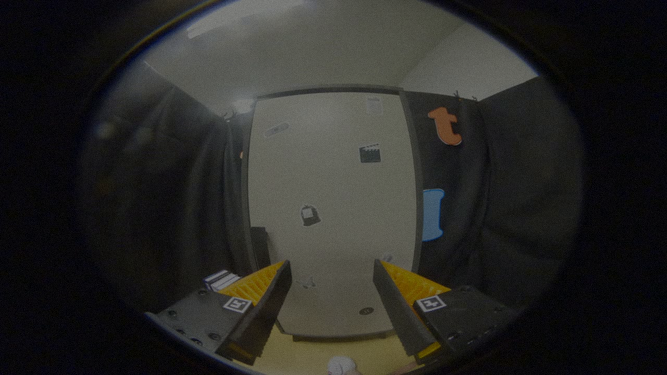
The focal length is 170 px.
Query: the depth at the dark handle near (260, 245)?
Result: Around 11.7 inches.
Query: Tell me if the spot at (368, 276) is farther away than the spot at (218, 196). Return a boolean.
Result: False
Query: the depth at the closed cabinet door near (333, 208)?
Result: Around 13.0 inches.
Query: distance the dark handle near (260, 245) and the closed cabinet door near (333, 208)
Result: Around 6.7 inches.
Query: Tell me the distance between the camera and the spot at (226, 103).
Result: Around 69.6 inches.
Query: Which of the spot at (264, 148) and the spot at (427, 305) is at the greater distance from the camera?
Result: The spot at (264, 148).
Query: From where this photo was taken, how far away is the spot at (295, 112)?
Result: Around 13.1 inches.
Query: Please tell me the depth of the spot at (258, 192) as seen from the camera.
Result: Around 13.0 inches.
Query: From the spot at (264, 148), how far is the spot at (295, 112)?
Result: Around 4.5 inches.
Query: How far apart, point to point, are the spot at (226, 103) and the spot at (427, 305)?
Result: Around 113.2 inches.
